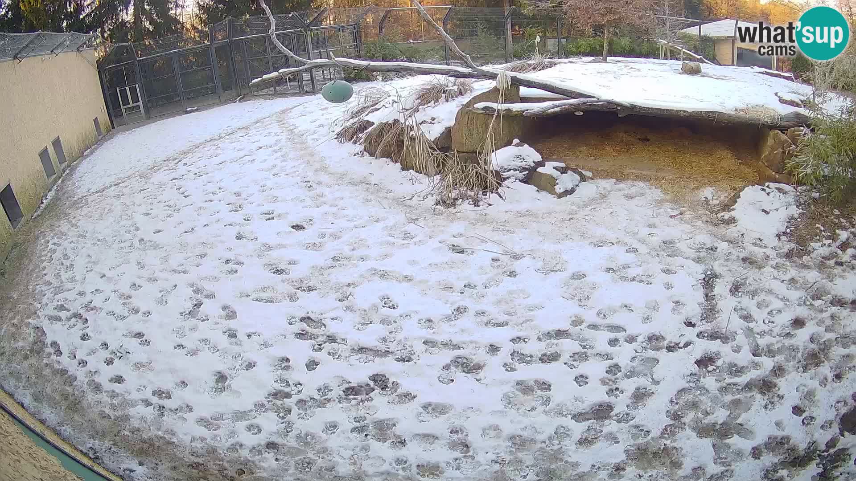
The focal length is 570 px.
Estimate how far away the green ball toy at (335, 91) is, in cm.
518.8
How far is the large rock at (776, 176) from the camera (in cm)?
489.8
